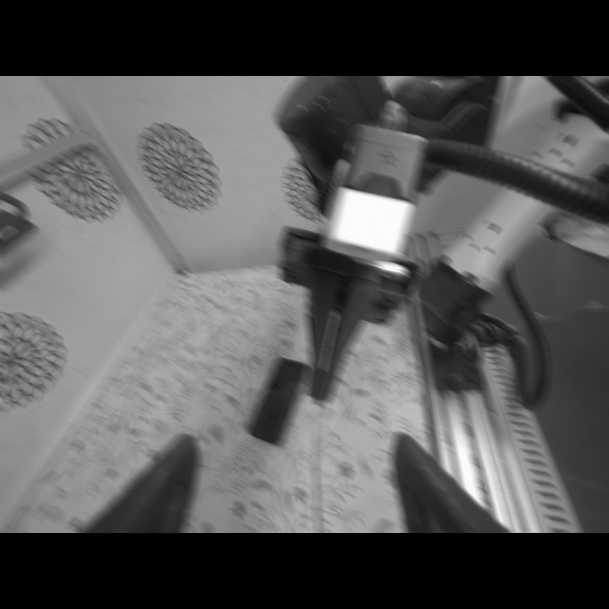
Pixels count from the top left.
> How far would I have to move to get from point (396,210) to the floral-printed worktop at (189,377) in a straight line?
575 mm
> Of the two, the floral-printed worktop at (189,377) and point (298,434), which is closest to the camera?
Point (298,434)
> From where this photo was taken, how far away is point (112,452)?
491 mm
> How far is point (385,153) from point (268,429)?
433 mm
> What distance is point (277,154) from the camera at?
613 mm
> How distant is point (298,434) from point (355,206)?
404 mm
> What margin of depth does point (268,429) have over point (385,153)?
339 mm
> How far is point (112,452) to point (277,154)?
691 mm
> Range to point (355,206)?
101 mm
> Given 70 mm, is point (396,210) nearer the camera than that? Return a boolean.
False
